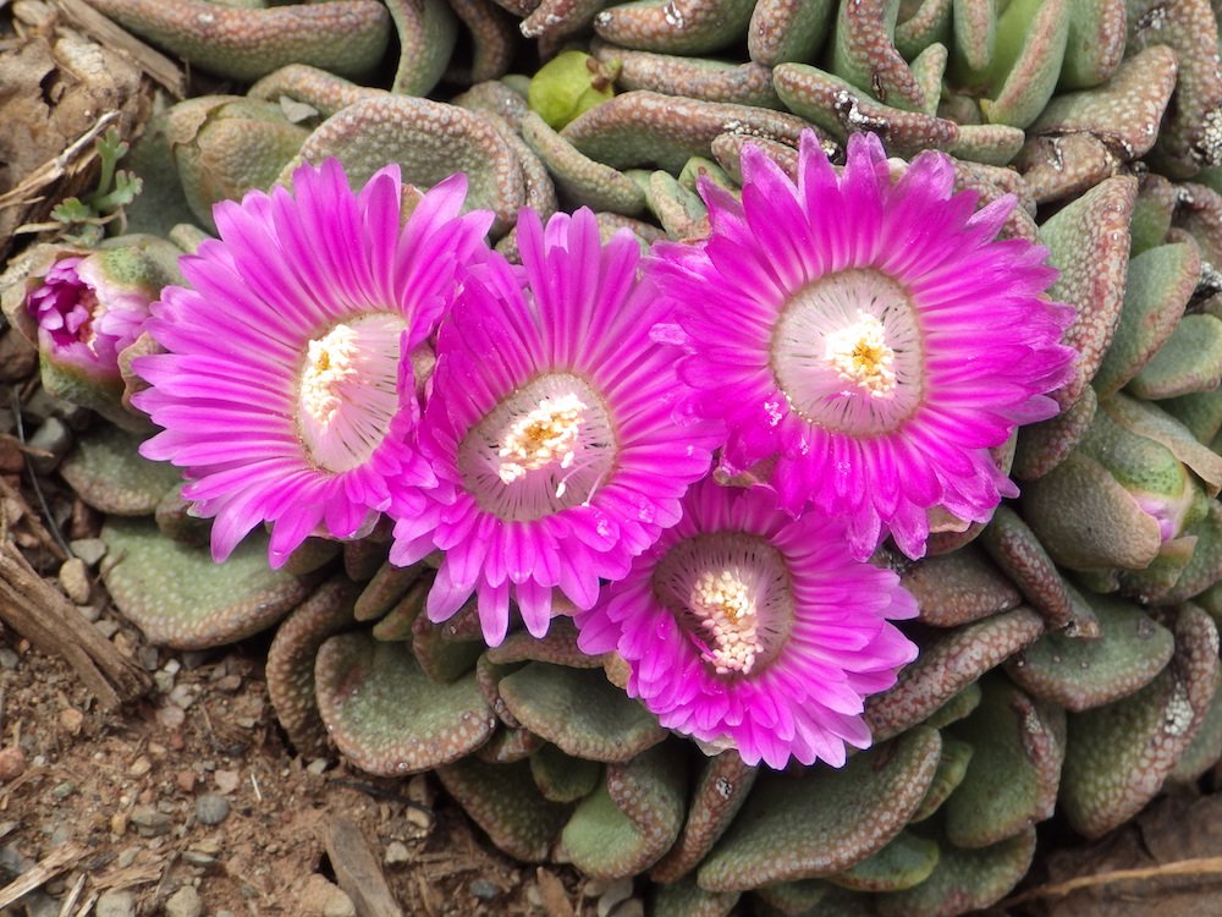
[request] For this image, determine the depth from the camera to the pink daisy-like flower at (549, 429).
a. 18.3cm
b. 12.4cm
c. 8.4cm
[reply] b. 12.4cm
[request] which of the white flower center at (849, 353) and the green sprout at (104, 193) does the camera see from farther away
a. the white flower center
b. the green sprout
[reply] b. the green sprout
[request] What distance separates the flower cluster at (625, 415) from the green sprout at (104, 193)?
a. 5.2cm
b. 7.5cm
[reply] a. 5.2cm
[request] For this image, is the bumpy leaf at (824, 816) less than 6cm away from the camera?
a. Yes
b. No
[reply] b. No
